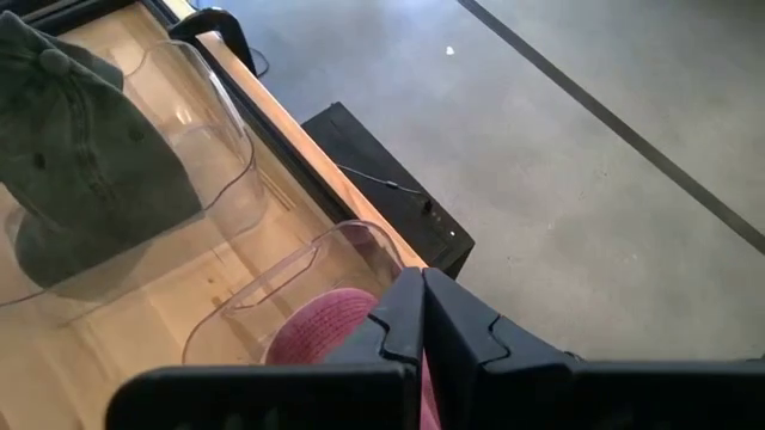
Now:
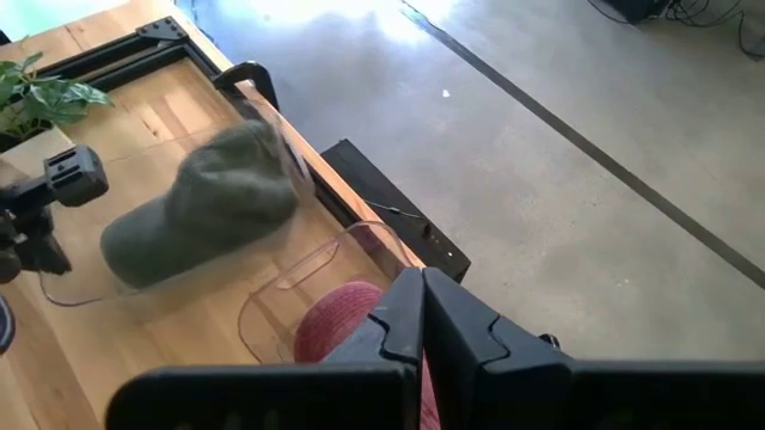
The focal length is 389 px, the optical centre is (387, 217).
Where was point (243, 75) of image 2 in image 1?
[207, 26]
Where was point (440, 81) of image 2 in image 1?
[444, 36]
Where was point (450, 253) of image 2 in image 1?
[452, 233]
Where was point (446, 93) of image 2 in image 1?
[450, 50]
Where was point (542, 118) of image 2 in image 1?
[552, 79]
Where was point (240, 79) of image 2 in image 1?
[204, 30]
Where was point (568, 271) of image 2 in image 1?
[574, 245]
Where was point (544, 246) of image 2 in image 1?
[550, 219]
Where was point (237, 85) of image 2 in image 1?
[199, 38]
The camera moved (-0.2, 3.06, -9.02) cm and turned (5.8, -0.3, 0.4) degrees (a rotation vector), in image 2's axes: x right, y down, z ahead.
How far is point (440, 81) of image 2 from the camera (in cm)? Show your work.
In image 1: (444, 36)
Lens distortion: small
Without the rotation = (444, 36) rotated by (-5.8, 0.3, -0.4) degrees = (443, 81)
Disparity in x = 443 − 440 = 3 px, too small to triangulate
Estimated depth ≈ 186.7 cm
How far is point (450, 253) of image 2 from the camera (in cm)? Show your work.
In image 1: (452, 233)
Lens distortion: small
Without the rotation = (452, 233) rotated by (-5.8, 0.3, -0.4) degrees = (455, 272)
Disparity in y = 272 − 253 = 19 px
Pixels from centre = 272 − 217 = 55 px
Depth = (focal length × move down − pixels from centre × move ahead) ÷ disparity = (389 × 3.06 − 55 × (-9.02)) ÷ 19 = (1190.34 − (-496.1)) ÷ 19 = 1686.44 ÷ 19 = 88.8 cm
